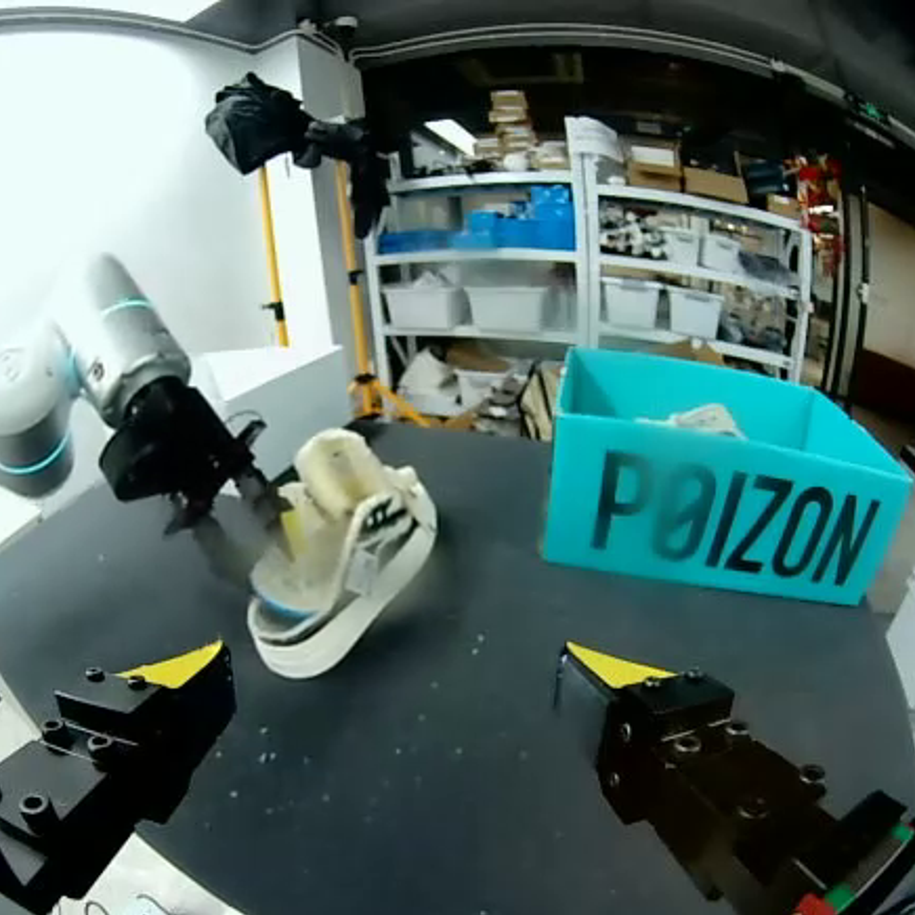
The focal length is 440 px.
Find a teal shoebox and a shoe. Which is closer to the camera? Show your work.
Teal shoebox: pixel (706, 529), depth: about 33.0 cm
Shoe: pixel (366, 519), depth: about 36.3 cm
Comparison: 33.0 < 36.3
Answer: teal shoebox
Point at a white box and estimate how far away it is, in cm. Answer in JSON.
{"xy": [412, 305], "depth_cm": 228.2}
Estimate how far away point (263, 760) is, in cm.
26.4
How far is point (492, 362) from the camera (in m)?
2.435
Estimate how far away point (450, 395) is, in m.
2.594
